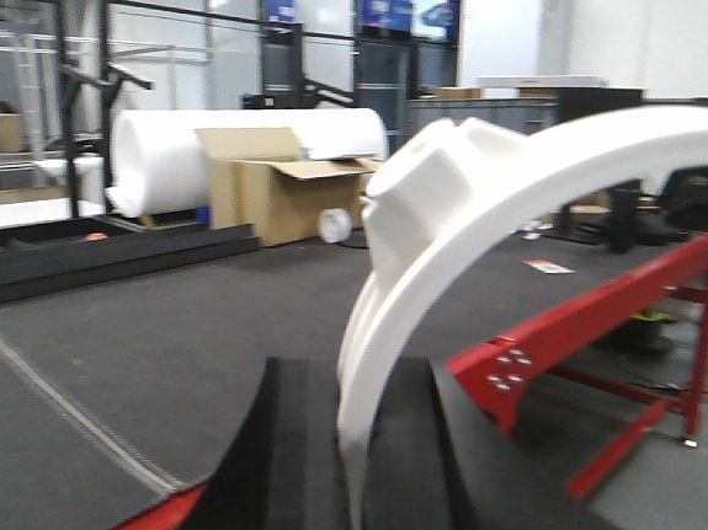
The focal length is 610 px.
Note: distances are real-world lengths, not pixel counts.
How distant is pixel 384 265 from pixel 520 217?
0.026 meters

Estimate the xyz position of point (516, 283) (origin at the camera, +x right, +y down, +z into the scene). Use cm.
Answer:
(38.3, 4.3, 144.4)

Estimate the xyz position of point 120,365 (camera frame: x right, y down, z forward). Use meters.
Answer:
(-0.370, 0.159, 0.977)

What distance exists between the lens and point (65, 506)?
2.093 ft

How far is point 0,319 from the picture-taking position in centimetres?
117.3

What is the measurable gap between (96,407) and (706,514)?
2.636 meters

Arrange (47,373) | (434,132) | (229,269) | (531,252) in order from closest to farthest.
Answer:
1. (434,132)
2. (47,373)
3. (229,269)
4. (531,252)

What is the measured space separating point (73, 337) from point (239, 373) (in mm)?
346

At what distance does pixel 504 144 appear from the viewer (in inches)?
3.98

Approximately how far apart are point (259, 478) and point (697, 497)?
124.28 inches

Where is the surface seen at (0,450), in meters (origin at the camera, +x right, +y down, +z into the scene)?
(-0.418, 0.220, 0.738)

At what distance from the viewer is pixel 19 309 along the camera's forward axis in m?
1.229

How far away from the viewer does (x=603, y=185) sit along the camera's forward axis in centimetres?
8.8

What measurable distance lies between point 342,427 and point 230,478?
1.8 cm

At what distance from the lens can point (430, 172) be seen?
9.7cm

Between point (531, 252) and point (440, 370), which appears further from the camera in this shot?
point (531, 252)

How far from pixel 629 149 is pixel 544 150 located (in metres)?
0.014

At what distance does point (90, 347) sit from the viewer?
105.5 centimetres

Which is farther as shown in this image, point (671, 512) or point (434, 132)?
point (671, 512)

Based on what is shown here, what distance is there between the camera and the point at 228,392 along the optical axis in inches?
35.70

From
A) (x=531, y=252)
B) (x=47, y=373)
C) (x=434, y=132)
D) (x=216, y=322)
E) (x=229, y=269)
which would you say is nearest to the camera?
(x=434, y=132)

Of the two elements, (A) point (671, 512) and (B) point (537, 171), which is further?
(A) point (671, 512)

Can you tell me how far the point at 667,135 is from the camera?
8.4 centimetres
